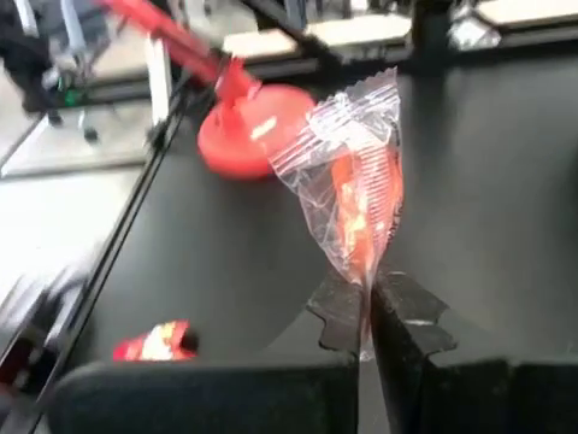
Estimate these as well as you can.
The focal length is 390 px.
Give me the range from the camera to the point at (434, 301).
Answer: About 7.7 cm.
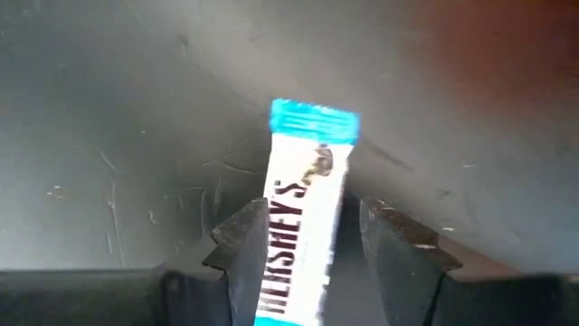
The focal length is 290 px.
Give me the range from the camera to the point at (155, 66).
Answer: About 12.0 cm.
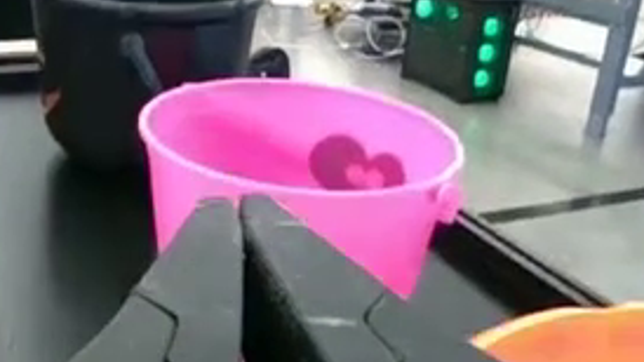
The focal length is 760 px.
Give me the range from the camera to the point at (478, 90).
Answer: About 373.0 cm.
